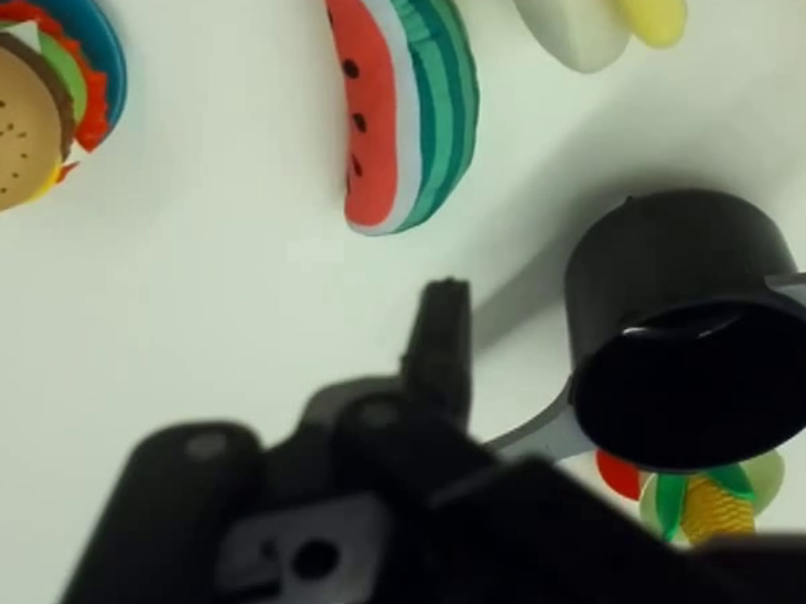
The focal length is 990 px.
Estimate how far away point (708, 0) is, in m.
0.427
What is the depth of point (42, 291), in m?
0.454
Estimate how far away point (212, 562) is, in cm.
9.2
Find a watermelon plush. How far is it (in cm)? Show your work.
Location: (403, 49)
Endpoints: (344, 80), (475, 65)
Apparent size = sqrt((475 - 344)^2 + (80 - 65)^2) = 132 px
Real size ≈ 5.1 cm
Distance = focal length * real size / apparent size = 990 * 5.1 / 132 = 38.2 cm
